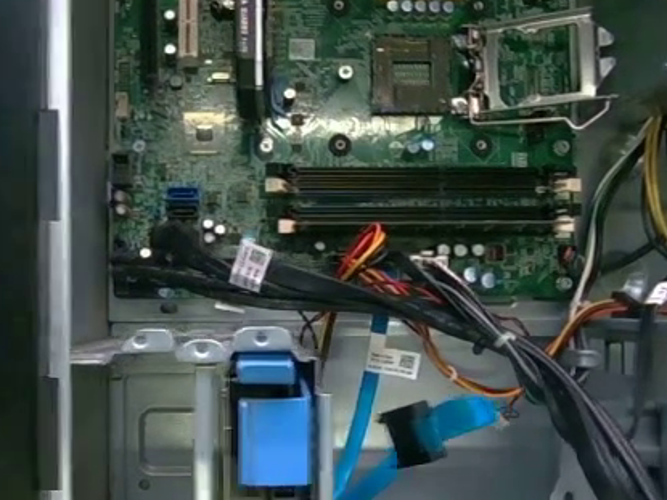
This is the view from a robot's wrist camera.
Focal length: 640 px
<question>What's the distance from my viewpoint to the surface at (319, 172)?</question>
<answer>33.0 cm</answer>
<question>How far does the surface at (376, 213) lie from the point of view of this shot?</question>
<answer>32.9 cm</answer>
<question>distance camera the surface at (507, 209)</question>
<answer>33.9 cm</answer>
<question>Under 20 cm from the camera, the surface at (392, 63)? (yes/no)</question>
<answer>No</answer>
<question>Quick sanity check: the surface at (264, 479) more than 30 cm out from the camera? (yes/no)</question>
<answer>No</answer>
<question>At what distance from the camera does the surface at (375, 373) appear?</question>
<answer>29.6 cm</answer>
